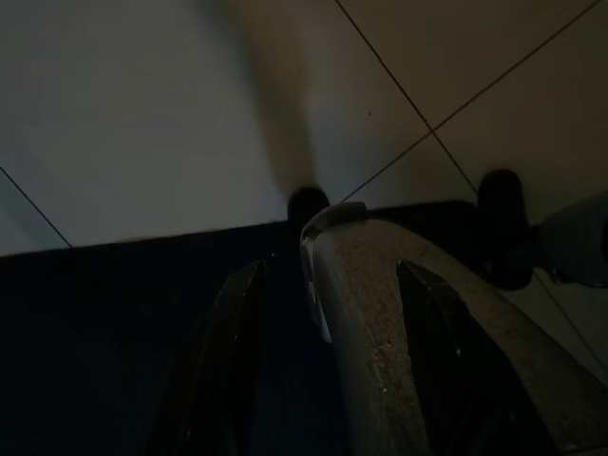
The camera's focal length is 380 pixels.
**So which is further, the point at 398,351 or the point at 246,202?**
The point at 246,202, I'd say.

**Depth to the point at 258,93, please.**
Somewhere near 0.553 meters.

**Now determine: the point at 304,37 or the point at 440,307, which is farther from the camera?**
That's the point at 304,37.

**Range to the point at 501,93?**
Estimated at 0.562 meters.

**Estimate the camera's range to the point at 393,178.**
Around 0.584 meters.

